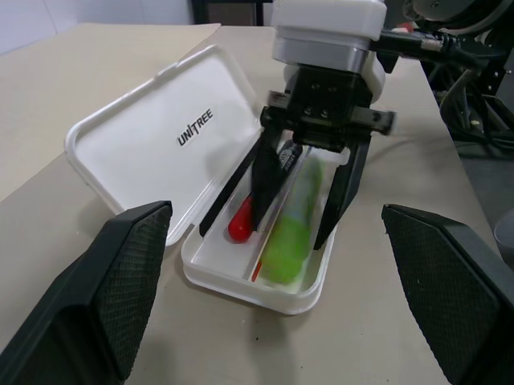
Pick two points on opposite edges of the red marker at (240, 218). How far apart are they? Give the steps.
Real size ~ 1.4 cm
Endpoints: (232, 218), (252, 218)
Size in the image = 252 - 232 = 20 px
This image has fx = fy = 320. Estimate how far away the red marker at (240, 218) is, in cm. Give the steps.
Depth = focal length * real size / size in the image = 320 * 1.4 / 20 = 22.4 cm
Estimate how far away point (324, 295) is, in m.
0.18
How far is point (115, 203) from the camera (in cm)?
18.8
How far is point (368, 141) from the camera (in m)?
0.18
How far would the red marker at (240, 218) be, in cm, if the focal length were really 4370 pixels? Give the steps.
Depth = focal length * real size / size in the image = 4370 * 1.4 / 20 = 305.9 cm
